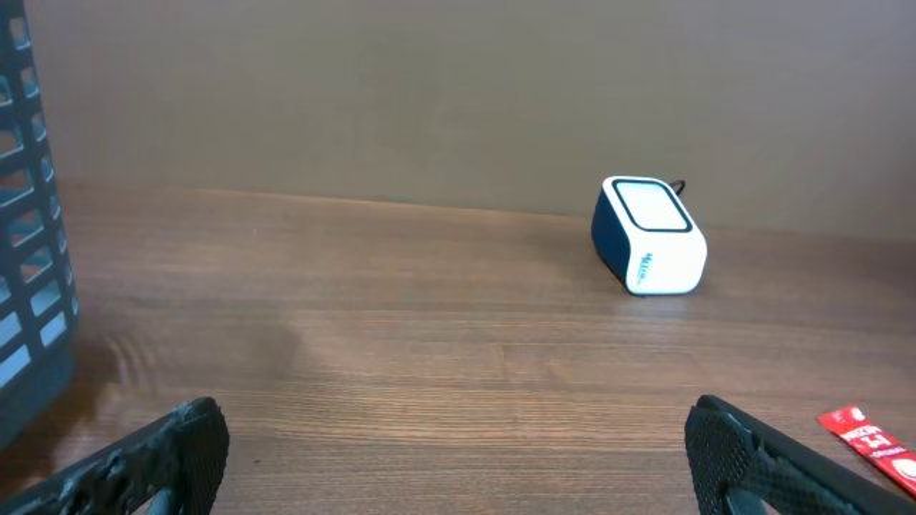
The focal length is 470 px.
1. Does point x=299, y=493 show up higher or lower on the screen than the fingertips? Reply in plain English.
In the image, point x=299, y=493 appears lower than the fingertips.
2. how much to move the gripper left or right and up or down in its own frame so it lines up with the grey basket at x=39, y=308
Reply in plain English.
The in-plane displacement from the gripper axis to the grey basket at x=39, y=308 amounts to 23.7 cm to the left and 6.7 cm down.
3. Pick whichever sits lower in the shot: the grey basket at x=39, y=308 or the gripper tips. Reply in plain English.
The gripper tips are lower in the shot.
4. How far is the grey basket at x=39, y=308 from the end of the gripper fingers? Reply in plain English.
Distance from the claw tips to the grey basket at x=39, y=308 is estimated at 28.8 cm.
